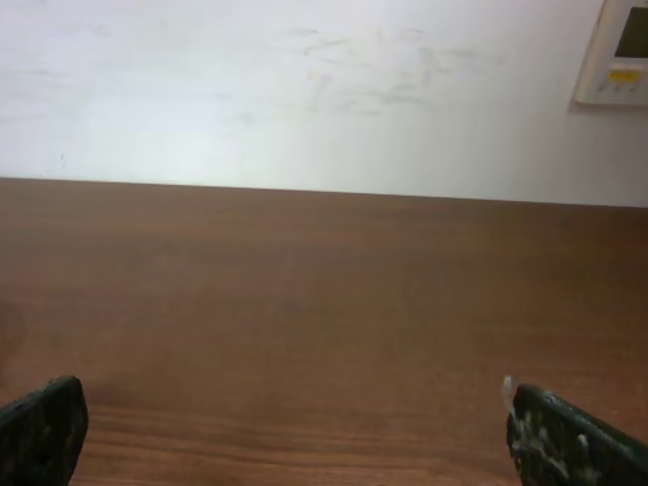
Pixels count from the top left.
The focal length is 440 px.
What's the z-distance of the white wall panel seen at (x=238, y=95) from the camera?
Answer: 56 cm
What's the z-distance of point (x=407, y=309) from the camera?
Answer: 40 cm
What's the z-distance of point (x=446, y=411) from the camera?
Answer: 31 cm
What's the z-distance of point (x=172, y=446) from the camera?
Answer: 27 cm
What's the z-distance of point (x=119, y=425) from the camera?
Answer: 27 cm
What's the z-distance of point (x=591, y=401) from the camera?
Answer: 33 cm
